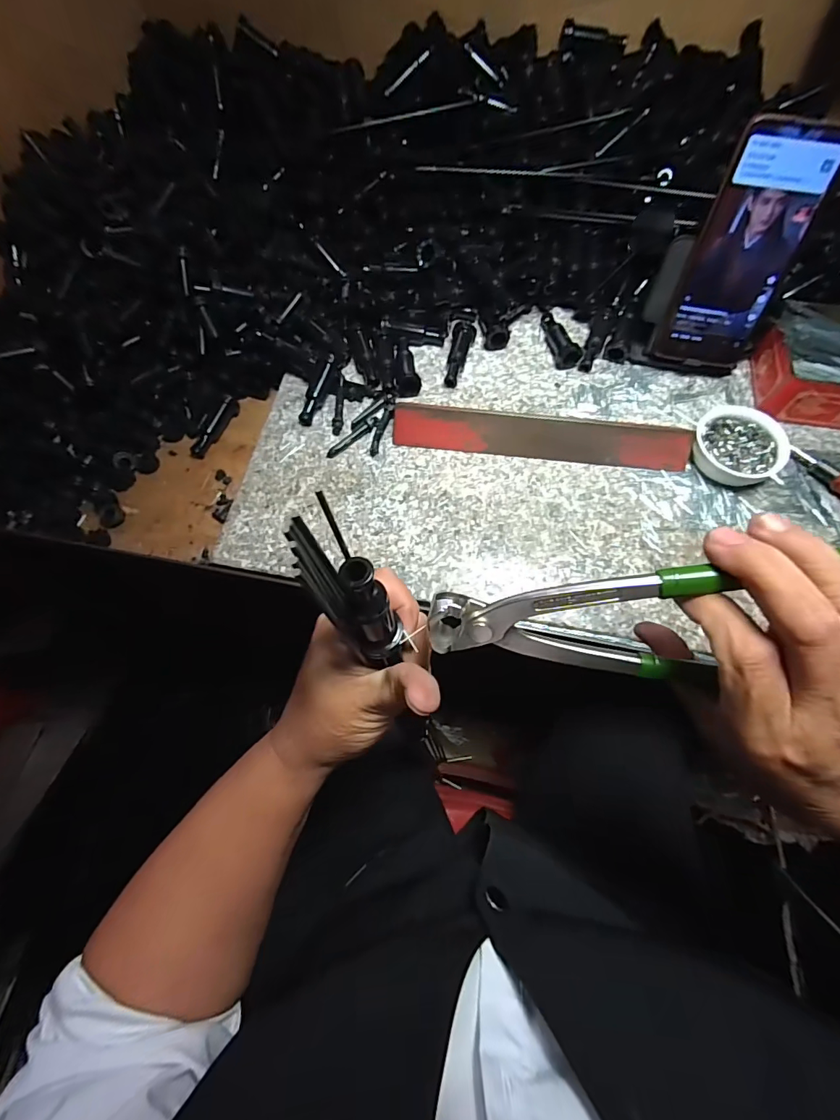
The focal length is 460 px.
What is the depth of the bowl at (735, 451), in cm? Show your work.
Opposite edges: (691, 448), (791, 448)
Actual size ≈ 8.6 cm
Size in pixels = 791 - 691 = 100 px
Depth = focal length * actual size / size in pixels = 460 * 8.6 / 100 = 39.6 cm
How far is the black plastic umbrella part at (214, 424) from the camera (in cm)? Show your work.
Opposite edges: (235, 398), (191, 456)
Actual size ≈ 7.2 cm
Size in pixels = sqrt((235 - 191)^2 + (456 - 398)^2) = 73 px
Depth = focal length * actual size / size in pixels = 460 * 7.2 / 73 = 45.4 cm
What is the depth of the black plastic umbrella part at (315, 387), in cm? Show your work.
Opposite edges: (333, 356), (300, 425)
Actual size ≈ 7.1 cm
Size in pixels = sqrt((333 - 300)^2 + (425 - 356)^2) = 76 px
Depth = focal length * actual size / size in pixels = 460 * 7.1 / 76 = 43.0 cm
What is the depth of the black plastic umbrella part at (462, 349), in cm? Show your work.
Opposite edges: (464, 319), (454, 388)
Actual size ≈ 6.9 cm
Size in pixels = sqrt((464 - 454)^2 + (388 - 319)^2) = 70 px
Depth = focal length * actual size / size in pixels = 460 * 6.9 / 70 = 45.3 cm
